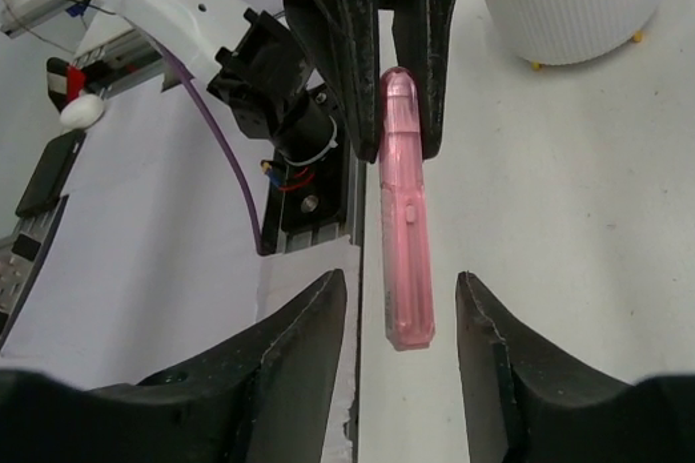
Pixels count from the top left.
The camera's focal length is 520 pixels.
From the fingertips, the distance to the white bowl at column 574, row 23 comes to 33.4 cm.
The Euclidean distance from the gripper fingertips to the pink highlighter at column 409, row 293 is 0.4 cm.
